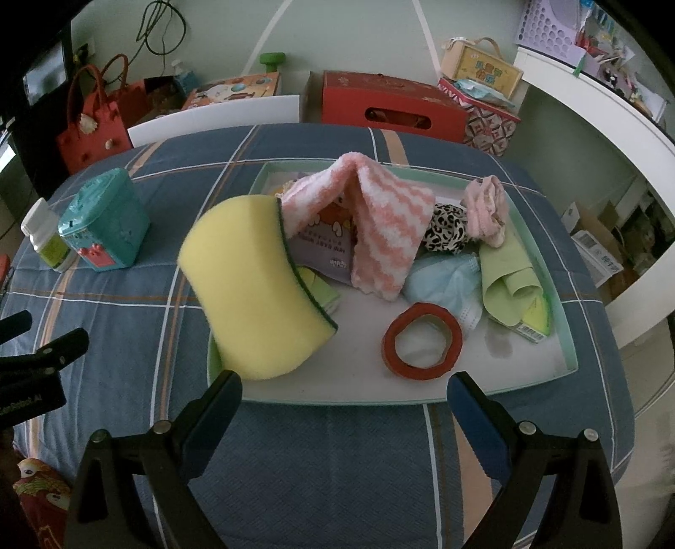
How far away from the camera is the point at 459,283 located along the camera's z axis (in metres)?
0.193

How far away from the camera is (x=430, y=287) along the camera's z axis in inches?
7.58

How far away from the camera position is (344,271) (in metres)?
0.209

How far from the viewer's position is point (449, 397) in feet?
0.333

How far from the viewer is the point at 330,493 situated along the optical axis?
13.4 cm

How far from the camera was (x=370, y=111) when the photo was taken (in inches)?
17.57

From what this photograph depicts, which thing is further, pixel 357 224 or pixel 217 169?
pixel 217 169

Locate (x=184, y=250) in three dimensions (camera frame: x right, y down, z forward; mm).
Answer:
(-98, -30, 140)

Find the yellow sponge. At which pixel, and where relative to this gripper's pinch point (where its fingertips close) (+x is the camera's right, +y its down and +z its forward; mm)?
[257, 287], offset (-43, -42, -5)

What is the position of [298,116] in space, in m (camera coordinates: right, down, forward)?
(-0.083, -0.352, 0.413)

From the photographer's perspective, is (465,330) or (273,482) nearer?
(273,482)

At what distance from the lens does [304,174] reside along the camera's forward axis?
0.263 m

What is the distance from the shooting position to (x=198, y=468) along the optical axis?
0.061 m

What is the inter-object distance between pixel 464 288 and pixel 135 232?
1.059 feet

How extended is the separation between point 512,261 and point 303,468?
227 mm

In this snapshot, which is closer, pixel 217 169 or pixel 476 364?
pixel 476 364

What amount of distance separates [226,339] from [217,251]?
52 mm

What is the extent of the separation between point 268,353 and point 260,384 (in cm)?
5.1
